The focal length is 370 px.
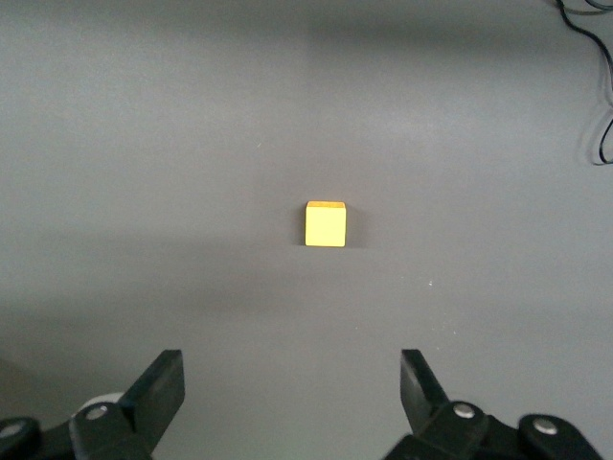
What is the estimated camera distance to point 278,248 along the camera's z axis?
0.529 metres

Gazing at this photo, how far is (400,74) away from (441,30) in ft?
0.233

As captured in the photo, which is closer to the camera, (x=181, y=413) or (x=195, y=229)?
(x=195, y=229)

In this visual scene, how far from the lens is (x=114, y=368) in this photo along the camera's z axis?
1.896 feet

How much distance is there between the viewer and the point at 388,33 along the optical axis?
0.464 m

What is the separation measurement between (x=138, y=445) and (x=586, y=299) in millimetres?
633

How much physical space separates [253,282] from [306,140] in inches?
8.46

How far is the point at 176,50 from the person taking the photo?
475 millimetres

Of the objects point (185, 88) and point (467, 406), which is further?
point (185, 88)

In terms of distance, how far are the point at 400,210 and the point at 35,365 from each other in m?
0.612

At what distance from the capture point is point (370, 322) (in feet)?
1.804

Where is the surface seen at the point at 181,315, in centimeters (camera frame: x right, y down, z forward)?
(-19.2, 12.7, 55.6)

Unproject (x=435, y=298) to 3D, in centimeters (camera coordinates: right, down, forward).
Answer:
(18.4, 9.8, 53.9)

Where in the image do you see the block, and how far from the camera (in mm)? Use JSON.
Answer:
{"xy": [326, 223], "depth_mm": 470}

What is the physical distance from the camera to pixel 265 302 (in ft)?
1.795

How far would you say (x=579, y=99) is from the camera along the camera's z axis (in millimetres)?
476

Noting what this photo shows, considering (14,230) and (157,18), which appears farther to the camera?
(14,230)

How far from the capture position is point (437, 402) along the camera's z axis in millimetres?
113
